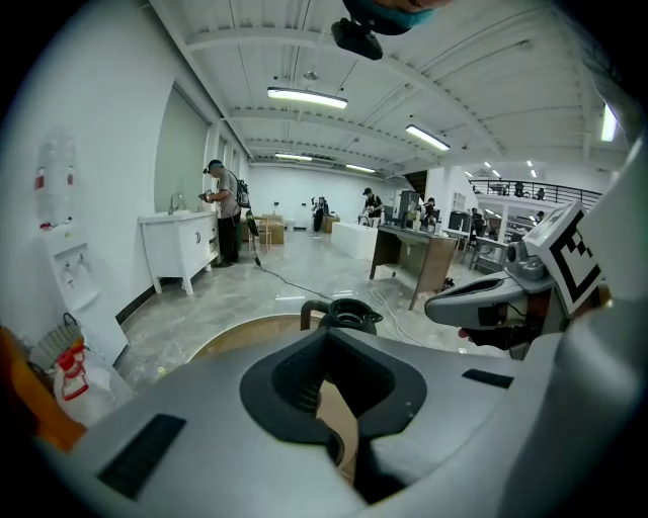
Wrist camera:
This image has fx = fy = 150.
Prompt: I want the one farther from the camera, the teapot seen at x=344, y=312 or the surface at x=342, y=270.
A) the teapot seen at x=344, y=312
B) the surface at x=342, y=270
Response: B) the surface at x=342, y=270

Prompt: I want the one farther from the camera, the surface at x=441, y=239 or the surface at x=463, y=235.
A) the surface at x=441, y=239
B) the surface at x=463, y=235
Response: B) the surface at x=463, y=235

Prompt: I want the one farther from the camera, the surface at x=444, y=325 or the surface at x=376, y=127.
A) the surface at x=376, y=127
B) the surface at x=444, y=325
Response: A) the surface at x=376, y=127

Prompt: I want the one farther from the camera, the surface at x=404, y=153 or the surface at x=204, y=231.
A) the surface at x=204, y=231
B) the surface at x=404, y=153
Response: B) the surface at x=404, y=153

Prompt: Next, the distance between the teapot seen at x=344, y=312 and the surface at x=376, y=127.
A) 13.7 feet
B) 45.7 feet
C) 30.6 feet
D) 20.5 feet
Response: A) 13.7 feet

